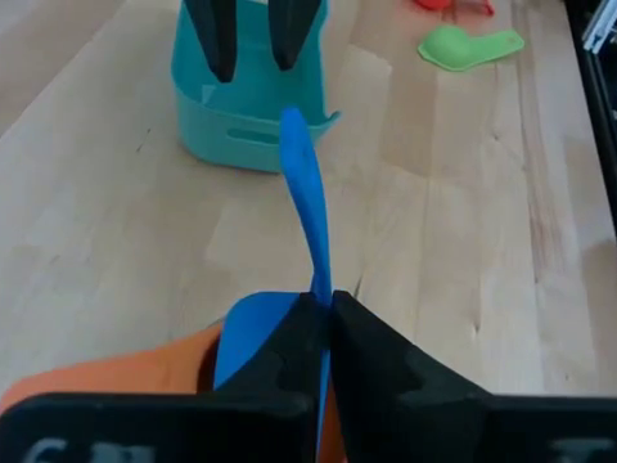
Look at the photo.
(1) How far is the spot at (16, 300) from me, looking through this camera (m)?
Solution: 0.202 meters
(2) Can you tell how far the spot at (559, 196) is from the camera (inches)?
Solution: 15.3 inches
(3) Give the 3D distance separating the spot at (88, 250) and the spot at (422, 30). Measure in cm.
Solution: 40.6 centimeters
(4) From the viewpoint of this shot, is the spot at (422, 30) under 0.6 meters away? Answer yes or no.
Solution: yes
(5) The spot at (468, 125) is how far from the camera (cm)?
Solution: 39.7 centimeters
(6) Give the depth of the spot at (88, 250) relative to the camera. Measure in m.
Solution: 0.226 meters
